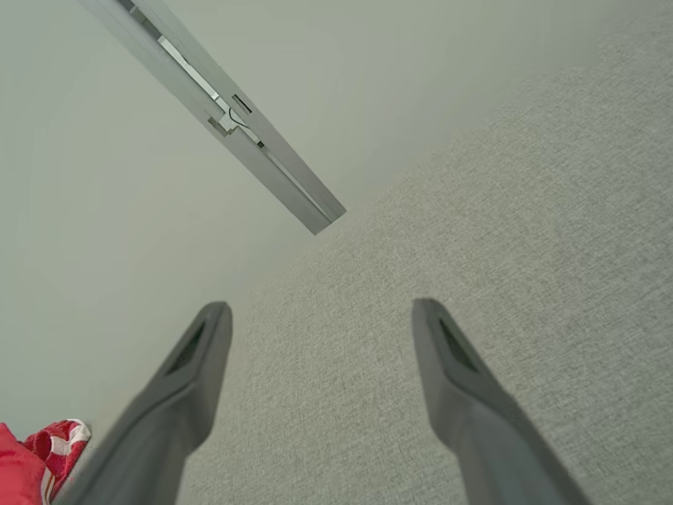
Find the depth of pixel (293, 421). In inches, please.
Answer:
11.1 in.
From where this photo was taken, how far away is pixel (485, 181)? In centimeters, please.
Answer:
32.8 cm.
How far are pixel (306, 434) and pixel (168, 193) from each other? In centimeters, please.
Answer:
59.2 cm.
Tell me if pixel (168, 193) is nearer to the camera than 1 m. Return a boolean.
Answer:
True
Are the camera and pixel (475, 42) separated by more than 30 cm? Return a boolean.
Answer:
True
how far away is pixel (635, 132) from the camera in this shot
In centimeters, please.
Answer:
26.8 cm.
